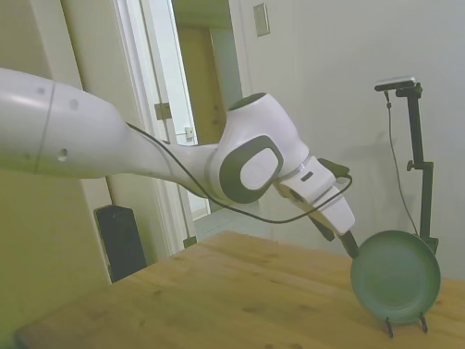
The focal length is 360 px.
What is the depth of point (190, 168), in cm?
60.6
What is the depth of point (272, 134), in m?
0.564
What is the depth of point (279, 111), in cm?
57.2
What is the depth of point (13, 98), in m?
0.365
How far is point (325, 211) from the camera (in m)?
0.578
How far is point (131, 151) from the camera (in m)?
0.521
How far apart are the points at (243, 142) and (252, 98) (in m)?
0.073
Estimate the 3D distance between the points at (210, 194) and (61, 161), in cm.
23.2
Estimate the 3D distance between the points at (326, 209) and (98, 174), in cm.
33.0
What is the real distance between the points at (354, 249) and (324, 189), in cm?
16.9
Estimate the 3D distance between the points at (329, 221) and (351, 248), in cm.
12.2
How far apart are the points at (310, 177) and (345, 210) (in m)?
0.078
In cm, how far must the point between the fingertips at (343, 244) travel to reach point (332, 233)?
4.1
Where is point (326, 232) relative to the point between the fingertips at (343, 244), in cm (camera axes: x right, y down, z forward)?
-3.0, -2.1, 2.6
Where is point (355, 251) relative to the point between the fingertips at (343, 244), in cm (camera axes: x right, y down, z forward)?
1.4, 0.5, -4.7
